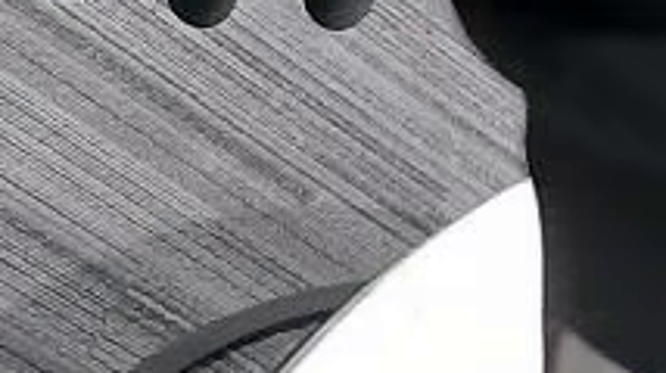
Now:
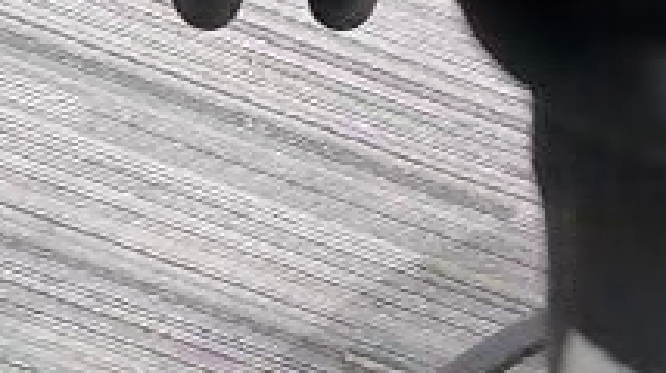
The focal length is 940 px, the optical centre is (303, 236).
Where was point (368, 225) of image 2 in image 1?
[179, 175]
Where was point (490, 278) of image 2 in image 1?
[279, 251]
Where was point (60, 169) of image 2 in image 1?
out of view
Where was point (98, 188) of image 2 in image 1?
out of view
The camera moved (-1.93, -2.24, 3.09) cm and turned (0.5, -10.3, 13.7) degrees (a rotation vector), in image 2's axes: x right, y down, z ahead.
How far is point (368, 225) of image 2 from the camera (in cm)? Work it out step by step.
Same point in image 1: (179, 175)
Lens distortion: small
With the camera's turn undone = (179, 175) rotated by (-0.5, 10.3, -13.7) degrees = (337, 194)
Disparity in x = 337 − 368 = -31 px
Pixels from centre = 337 − 303 = 34 px
Depth = (focal length × move right − pixels from centre × move ahead) ÷ disparity = (940 × (-1.93) − 34 × 3.09) ÷ (-31) = (-1814.2 − 105.06) ÷ (-31) = -1919.26 ÷ (-31) = 61.9 cm
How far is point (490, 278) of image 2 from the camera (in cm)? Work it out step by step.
Same point in image 1: (279, 251)
Lens distortion: small
With the camera's turn undone = (279, 251) rotated by (-0.5, 10.3, -13.7) degrees = (453, 244)
Disparity in x = 453 − 490 = -37 px
Pixels from centre = 453 − 303 = 150 px
Depth = (focal length × move right − pixels from centre × move ahead) ÷ disparity = (940 × (-1.93) − 150 × 3.09) ÷ (-37) = (-1814.2 − 463.5) ÷ (-37) = -2277.7 ÷ (-37) = 61.6 cm
